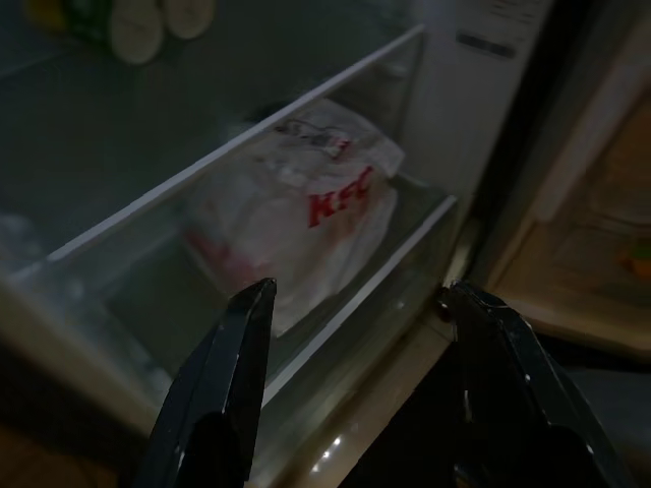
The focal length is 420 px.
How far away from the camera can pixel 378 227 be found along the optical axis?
1.639ft

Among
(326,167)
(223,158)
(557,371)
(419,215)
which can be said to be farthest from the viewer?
(419,215)

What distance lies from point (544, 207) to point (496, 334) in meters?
0.430

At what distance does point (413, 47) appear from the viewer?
42.9 centimetres

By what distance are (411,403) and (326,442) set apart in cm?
15.4

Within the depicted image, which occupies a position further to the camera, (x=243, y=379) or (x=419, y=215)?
(x=419, y=215)

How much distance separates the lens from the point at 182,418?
6.7 cm

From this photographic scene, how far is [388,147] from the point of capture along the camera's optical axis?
1.589ft

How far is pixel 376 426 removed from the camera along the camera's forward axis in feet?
2.190

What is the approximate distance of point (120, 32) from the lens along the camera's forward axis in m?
0.358

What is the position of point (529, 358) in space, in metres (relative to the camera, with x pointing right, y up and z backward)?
(0.037, -0.021, -0.075)

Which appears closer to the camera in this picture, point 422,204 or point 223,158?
point 223,158

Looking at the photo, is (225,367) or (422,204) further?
(422,204)

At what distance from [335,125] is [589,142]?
0.828 feet

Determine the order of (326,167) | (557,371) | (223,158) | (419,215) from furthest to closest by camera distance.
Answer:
(419,215), (326,167), (223,158), (557,371)

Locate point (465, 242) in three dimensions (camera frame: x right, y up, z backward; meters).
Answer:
(0.194, 0.002, -0.585)

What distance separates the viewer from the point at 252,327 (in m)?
0.086

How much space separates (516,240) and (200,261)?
37.3 centimetres

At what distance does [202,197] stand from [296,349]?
174mm

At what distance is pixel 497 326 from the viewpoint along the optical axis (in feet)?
0.273

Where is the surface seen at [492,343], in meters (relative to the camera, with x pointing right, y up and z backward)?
(0.033, -0.020, -0.083)

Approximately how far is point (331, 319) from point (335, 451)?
31.8 centimetres

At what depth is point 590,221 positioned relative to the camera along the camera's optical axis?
461 mm
